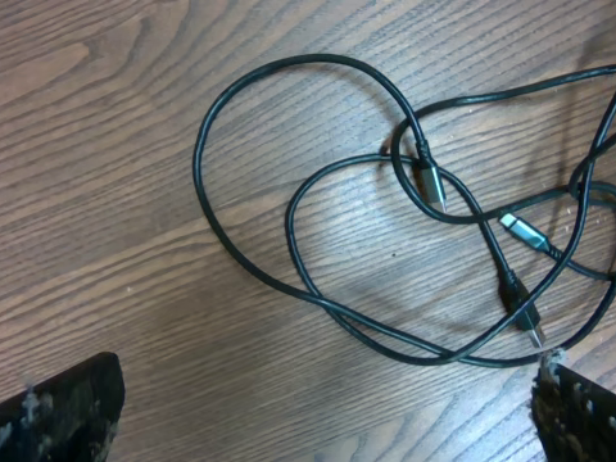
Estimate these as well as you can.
Operator: Do you need to move left to be aligned with the small plug at (512, 289)?
A: No
B: Yes
Robot: A
Operator: How far in front of the tool tip does the small plug at (512, 289) sit along the gripper's pointing direction, ignoring sideways offset?
A: 138 mm
B: 235 mm
Robot: A
